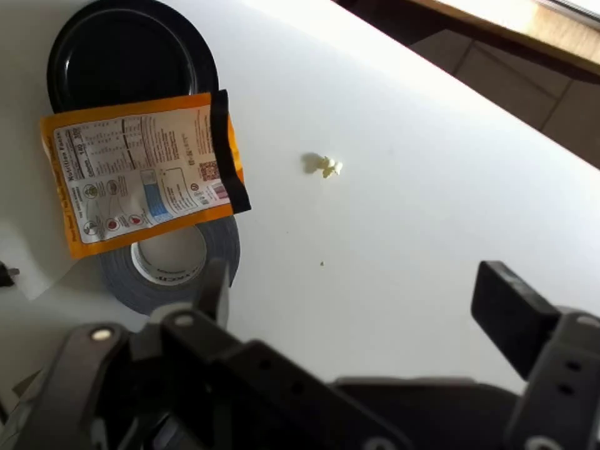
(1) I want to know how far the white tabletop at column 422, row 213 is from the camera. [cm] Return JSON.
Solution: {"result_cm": 56.9}
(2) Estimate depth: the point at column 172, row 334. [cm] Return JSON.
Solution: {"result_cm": 10.7}
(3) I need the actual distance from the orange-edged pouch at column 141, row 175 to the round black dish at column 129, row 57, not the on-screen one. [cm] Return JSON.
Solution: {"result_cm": 11.8}
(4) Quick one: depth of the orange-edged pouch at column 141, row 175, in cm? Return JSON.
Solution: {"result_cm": 43.5}
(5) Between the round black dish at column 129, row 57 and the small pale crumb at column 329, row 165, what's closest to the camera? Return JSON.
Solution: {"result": "round black dish"}
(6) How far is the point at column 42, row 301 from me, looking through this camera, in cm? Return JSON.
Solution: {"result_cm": 52.5}
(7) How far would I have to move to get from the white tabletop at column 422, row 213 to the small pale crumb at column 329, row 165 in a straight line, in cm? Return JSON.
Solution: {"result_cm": 13.2}
